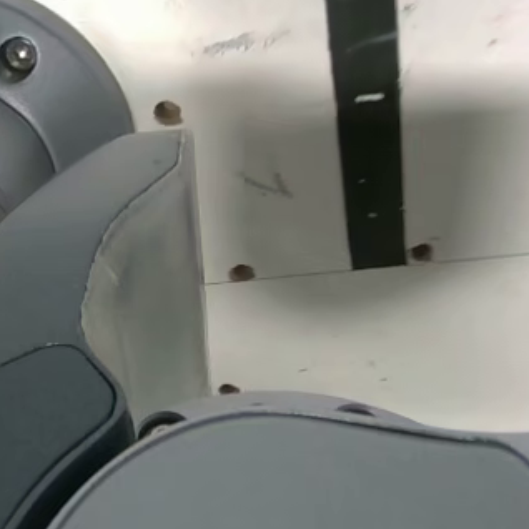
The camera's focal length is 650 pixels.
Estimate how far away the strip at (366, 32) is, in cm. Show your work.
Physical span ≈ 2.0 cm
Endpoints: (328, 35), (398, 30)
Apparent span = √((398 − 328)² + (35 − 30)²) = 70 px
Depth = focal length × physical span ÷ apparent span = 650 × 2.0 ÷ 70 = 18.6 cm
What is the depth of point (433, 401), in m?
0.274
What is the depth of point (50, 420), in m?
0.068
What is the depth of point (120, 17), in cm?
19.1
